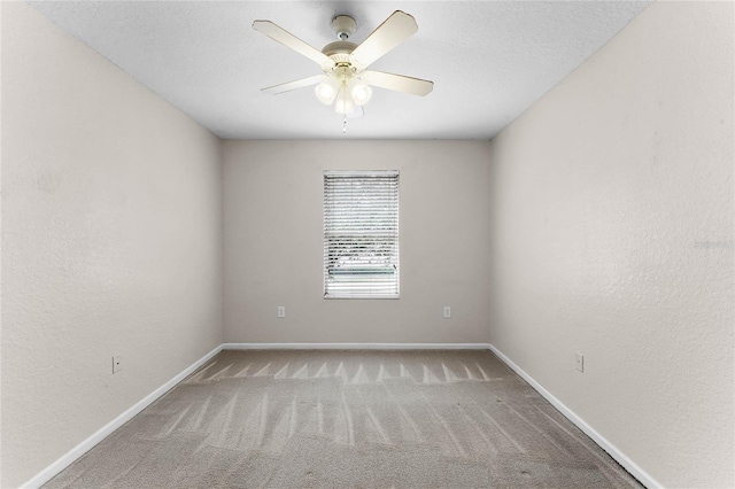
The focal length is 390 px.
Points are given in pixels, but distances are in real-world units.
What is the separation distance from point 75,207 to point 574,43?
3.09 meters

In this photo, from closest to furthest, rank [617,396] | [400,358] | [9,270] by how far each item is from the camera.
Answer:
[9,270] < [617,396] < [400,358]

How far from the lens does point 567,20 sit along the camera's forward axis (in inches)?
82.0

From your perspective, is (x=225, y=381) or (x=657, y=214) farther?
(x=225, y=381)

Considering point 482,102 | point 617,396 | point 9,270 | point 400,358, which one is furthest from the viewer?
point 400,358

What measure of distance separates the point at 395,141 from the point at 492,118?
1.16 metres

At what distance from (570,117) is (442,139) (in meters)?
1.84

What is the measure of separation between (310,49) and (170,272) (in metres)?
2.31

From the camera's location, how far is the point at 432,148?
449cm

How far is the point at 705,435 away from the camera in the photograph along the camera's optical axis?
1646 millimetres

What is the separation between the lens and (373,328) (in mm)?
4492

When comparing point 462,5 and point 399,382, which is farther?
point 399,382

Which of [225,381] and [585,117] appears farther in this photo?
[225,381]

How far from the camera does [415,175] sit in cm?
450

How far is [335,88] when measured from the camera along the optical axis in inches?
86.3

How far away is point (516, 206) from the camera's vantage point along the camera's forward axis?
147 inches

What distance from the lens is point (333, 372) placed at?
3.66 m

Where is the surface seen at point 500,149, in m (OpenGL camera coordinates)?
(1.43, 1.02, -4.17)

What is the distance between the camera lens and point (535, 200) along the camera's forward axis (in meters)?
3.30

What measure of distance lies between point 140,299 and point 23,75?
1562 millimetres

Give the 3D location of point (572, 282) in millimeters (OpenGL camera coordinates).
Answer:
(1425, -267, -2695)

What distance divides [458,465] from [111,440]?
212 cm

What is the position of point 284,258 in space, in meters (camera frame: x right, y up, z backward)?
(-0.96, -0.17, -4.48)
